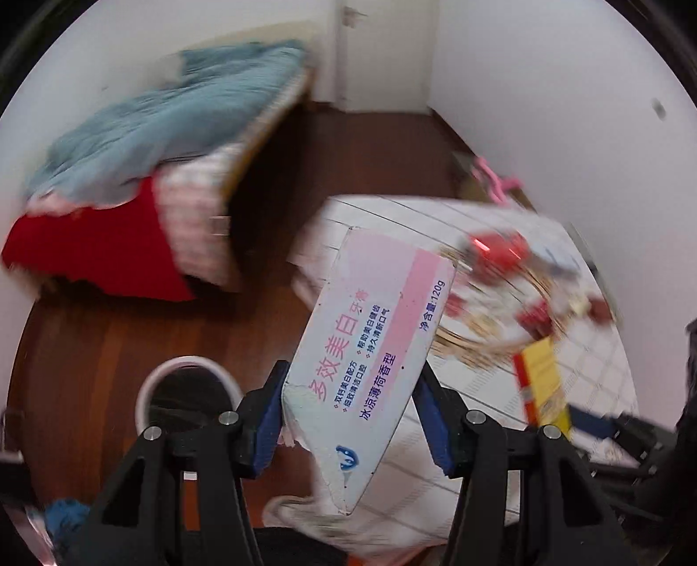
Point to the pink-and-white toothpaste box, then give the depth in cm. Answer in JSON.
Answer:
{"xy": [371, 348], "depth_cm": 9.7}

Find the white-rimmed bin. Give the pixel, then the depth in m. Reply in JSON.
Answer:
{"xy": [148, 392], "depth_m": 0.408}

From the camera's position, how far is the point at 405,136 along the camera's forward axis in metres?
1.765

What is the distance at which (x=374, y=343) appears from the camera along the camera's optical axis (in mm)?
97

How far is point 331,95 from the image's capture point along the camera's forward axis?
80.94 inches

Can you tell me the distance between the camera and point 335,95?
6.696 feet

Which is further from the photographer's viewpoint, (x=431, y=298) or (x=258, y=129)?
(x=258, y=129)

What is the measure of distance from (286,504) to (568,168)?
50.70 inches

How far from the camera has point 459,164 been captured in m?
1.331

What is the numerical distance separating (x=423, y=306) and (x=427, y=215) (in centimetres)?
42.3

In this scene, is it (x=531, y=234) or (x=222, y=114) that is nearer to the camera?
(x=531, y=234)

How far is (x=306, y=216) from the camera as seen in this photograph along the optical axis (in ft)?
3.734

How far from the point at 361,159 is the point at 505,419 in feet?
4.978

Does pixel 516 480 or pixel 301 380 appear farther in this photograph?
pixel 516 480

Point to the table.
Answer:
(582, 374)

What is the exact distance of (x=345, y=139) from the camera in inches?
65.76

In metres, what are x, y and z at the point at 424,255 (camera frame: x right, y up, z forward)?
(0.031, 0.011, 0.107)

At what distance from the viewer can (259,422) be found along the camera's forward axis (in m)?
0.074

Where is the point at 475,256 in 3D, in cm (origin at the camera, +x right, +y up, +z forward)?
(18.6, 4.0, 36.6)

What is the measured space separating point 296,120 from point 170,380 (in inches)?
84.37
